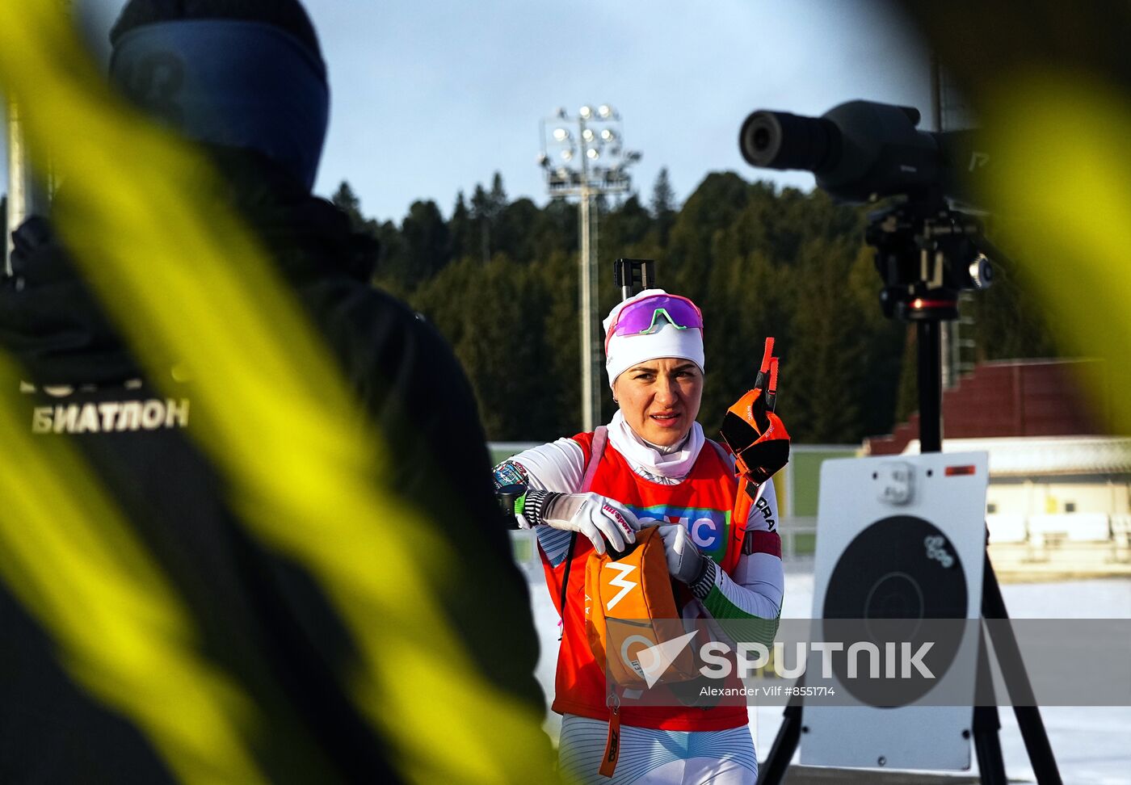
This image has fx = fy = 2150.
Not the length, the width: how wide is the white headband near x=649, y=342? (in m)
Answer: 0.15
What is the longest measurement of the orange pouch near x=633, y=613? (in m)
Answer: 0.22
